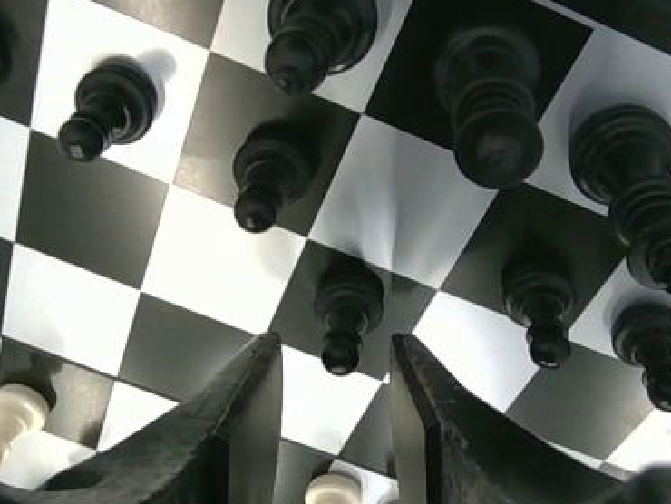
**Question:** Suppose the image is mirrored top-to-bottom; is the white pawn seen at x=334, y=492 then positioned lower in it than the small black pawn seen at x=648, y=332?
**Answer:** no

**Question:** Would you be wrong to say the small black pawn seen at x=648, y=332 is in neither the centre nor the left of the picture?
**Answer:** no

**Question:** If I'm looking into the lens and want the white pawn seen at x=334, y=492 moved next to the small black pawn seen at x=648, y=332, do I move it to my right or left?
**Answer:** left

